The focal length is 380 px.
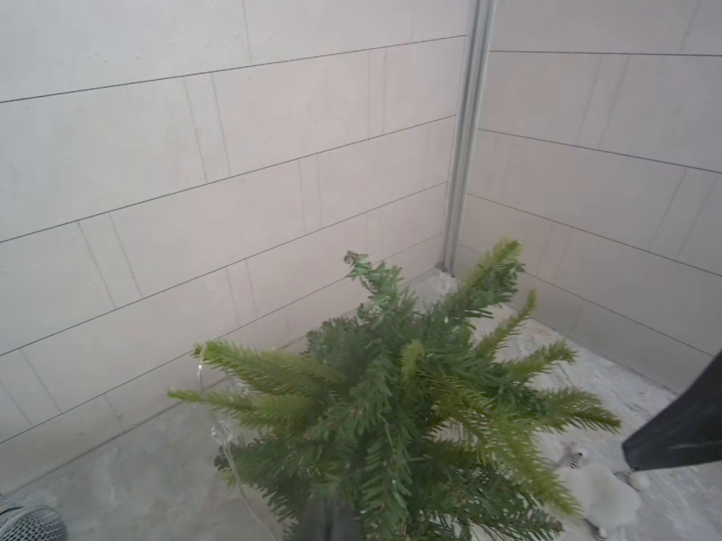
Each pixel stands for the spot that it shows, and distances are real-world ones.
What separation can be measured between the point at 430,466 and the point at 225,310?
0.498m

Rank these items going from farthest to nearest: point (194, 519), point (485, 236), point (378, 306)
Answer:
point (485, 236) → point (194, 519) → point (378, 306)

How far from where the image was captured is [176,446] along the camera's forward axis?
538 mm

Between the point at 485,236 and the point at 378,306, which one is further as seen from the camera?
the point at 485,236

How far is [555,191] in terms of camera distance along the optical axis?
0.767 m

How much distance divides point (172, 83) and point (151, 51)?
3.8 cm

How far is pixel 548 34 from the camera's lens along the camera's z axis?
27.25 inches

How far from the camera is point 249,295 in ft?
2.198

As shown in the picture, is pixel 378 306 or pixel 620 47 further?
pixel 620 47

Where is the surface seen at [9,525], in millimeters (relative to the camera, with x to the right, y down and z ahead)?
(-240, 163, 228)

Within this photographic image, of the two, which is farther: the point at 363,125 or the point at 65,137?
the point at 363,125

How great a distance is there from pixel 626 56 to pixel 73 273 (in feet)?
2.803

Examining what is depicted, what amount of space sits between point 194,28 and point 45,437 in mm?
597

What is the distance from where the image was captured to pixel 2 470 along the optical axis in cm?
50.9

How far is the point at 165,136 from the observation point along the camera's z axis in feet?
1.608

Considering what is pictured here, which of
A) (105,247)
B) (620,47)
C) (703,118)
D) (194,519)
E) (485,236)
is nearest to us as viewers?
(194,519)

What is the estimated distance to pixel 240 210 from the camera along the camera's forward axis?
59.6 cm

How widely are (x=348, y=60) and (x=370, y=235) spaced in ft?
1.009

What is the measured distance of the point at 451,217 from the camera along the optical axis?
928 millimetres

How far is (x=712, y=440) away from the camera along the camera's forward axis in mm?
190

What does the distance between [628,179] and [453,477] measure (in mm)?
626

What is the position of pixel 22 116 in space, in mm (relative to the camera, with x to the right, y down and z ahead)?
(-373, -158, 395)

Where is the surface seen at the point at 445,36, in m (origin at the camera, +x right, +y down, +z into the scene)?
(0.141, -0.377, 0.698)
